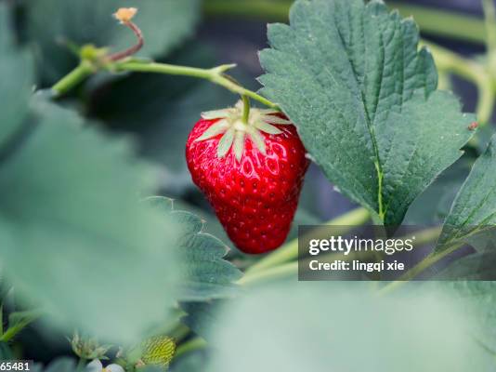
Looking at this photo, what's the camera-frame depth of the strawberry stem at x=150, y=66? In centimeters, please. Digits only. 30.6
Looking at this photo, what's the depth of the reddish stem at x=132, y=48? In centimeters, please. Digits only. 31.1
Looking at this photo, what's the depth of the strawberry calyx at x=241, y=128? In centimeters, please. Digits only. 32.1
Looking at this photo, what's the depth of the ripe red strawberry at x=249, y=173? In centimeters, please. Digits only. 31.8
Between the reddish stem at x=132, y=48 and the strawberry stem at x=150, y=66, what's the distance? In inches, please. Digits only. 0.4
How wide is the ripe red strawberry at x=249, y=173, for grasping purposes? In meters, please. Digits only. 0.031
